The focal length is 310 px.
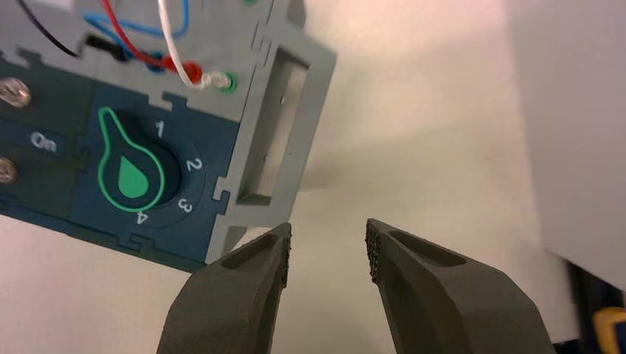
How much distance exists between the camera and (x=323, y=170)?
0.284 metres

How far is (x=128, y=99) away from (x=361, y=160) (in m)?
0.186

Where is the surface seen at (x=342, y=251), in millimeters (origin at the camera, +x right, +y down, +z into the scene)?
(32, 69, 294)

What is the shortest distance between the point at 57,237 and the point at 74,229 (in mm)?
127

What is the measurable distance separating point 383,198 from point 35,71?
27.4 centimetres

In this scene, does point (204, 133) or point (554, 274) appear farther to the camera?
point (554, 274)

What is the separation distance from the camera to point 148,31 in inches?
7.74

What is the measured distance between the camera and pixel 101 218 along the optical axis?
0.704 ft

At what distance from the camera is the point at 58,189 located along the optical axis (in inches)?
8.41

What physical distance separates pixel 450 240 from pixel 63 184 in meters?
0.313

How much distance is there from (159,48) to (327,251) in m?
0.212

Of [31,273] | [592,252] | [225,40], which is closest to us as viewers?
[225,40]

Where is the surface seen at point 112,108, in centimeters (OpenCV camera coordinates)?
(-12.8, -4.6, 20.4)

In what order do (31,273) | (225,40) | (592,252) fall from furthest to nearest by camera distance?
(31,273) → (592,252) → (225,40)

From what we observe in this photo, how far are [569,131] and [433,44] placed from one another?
0.125m

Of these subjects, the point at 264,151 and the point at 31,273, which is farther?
the point at 31,273

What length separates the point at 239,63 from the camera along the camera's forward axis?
0.646 feet

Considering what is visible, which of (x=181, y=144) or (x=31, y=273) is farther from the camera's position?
(x=31, y=273)

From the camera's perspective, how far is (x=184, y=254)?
0.705ft

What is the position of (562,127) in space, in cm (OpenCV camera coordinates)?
(20.0, -4.1, 24.5)

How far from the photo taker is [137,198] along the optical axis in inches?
7.47

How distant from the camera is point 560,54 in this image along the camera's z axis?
24.0 cm

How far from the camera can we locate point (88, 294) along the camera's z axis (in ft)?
1.037
